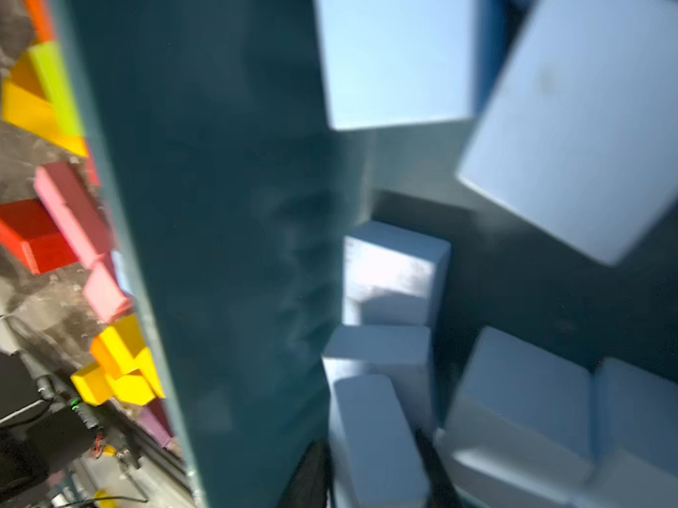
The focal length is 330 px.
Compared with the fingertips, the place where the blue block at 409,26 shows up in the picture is higher.
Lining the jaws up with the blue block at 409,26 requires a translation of 0.7 cm to the right and 9.7 cm up.
